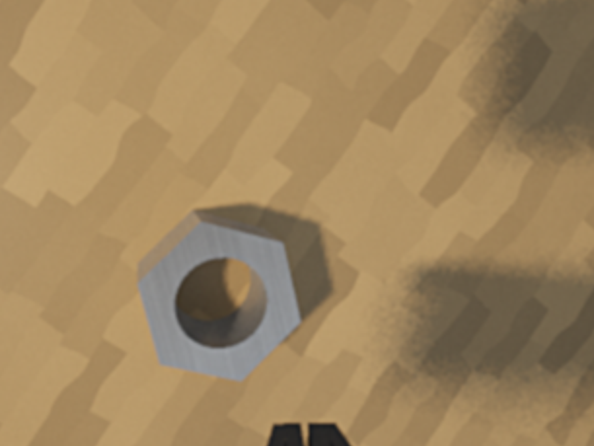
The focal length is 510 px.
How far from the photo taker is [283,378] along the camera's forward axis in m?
0.163

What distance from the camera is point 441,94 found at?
16.2 cm

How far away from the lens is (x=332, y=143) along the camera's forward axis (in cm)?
15.4

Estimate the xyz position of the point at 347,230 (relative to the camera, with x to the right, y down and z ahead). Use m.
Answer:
(0.015, 0.002, 0.161)

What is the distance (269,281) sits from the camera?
134 millimetres

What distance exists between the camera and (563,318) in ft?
0.625

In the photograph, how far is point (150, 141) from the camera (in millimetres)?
138

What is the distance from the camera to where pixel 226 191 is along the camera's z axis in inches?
5.79

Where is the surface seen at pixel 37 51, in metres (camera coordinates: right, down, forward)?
(-0.068, -0.045, 0.125)

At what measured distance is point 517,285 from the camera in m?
0.183
